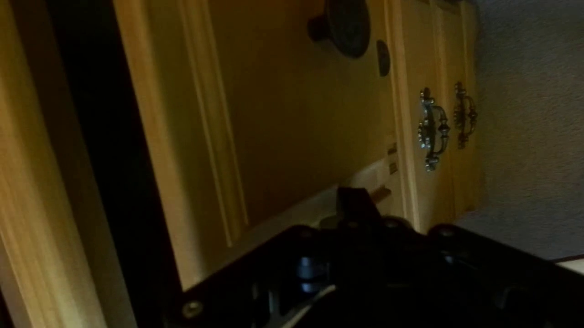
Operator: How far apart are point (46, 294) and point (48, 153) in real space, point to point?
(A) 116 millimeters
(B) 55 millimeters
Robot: (B) 55 millimeters
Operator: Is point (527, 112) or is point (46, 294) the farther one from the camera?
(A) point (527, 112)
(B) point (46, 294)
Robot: (A) point (527, 112)
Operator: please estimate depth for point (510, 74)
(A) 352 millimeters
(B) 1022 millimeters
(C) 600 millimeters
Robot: (C) 600 millimeters
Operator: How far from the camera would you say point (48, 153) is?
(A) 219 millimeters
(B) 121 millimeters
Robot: (B) 121 millimeters
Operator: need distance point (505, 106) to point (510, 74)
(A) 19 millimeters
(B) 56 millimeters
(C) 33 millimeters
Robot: (B) 56 millimeters
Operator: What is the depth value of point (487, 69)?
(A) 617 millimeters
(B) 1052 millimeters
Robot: (A) 617 millimeters
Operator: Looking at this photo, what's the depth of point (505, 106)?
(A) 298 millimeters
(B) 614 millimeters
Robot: (B) 614 millimeters
